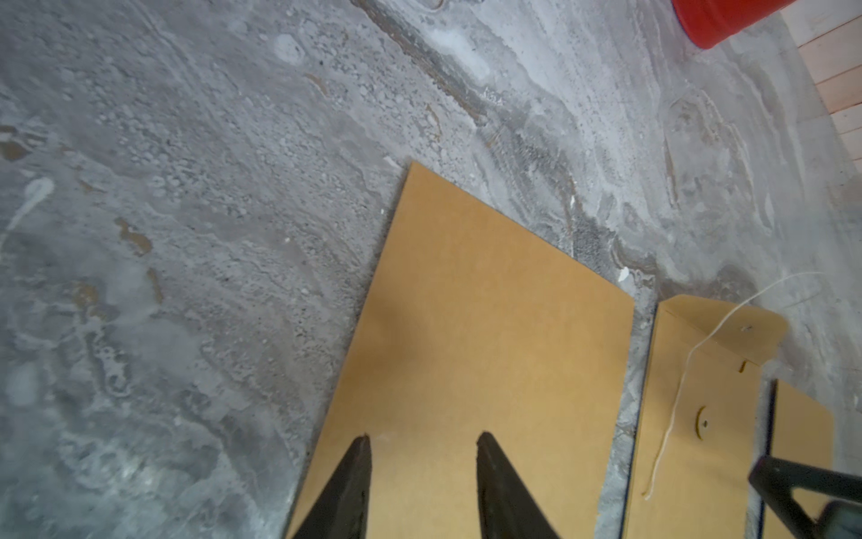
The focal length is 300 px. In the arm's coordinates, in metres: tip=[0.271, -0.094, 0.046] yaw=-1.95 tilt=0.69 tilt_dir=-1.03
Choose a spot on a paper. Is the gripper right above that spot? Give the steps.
Paper: at (492, 333)
Where the gripper would land: (389, 412)
Error right in the picture ≈ 0.053 m
Error up in the picture ≈ 0.026 m
Picture right, in the arm's axes = (cos(yaw), sin(yaw)) = (cos(-1.95), sin(-1.95)) = (-0.370, -0.929)
Picture up, in the arm's axes = (-sin(yaw), cos(yaw)) = (0.929, -0.370)
Move = error right * picture right + error up * picture up = 0.053 * (-0.370, -0.929) + 0.026 * (0.929, -0.370) = (0.005, -0.059) m
Goal = tip + move = (0.271, -0.094) + (0.005, -0.059) = (0.276, -0.153) m
Length of the move = sqrt(0.005^2 + (-0.059)^2) = 0.059 m
Lined up (within 0.02 m)? 0.059 >= 0.02, so no
